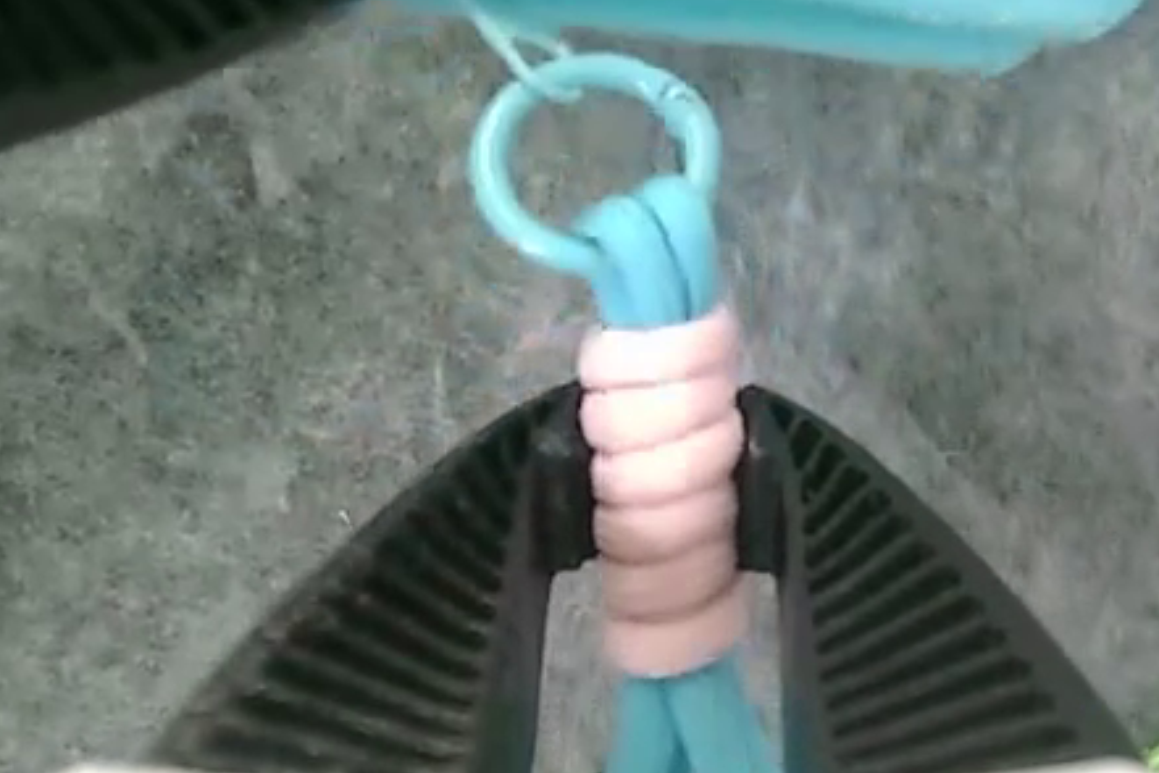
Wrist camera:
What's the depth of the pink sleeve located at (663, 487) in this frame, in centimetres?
That's 12.2 centimetres.

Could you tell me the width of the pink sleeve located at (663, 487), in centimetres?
About 1.5 centimetres.

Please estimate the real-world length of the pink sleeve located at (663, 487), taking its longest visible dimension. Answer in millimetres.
Roughly 35 millimetres.

